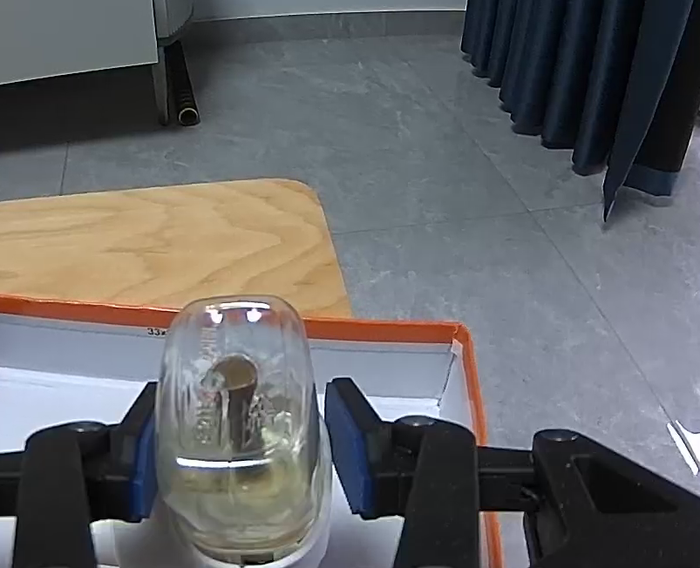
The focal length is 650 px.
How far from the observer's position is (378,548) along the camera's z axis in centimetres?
24.0

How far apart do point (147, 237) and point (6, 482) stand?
12.26 inches

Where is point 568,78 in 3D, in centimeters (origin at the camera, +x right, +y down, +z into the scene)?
(42.0, -37.2, 112.8)

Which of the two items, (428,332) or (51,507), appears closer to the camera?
(51,507)

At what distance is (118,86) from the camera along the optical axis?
132.5 centimetres

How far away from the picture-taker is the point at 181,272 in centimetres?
35.9

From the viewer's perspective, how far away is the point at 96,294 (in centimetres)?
34.1

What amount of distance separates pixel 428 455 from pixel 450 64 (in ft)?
5.067

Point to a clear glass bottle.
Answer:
[237, 432]

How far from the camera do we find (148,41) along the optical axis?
0.986 m

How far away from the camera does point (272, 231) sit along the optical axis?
391 mm

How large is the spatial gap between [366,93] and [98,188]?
0.618 metres

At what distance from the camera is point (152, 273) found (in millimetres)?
357

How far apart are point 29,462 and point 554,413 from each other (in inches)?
31.09

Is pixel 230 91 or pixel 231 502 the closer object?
pixel 231 502

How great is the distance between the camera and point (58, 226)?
38.1 centimetres

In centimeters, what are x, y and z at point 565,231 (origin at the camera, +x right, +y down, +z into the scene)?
(36.7, -8.4, 106.0)

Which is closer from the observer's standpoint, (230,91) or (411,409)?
(411,409)
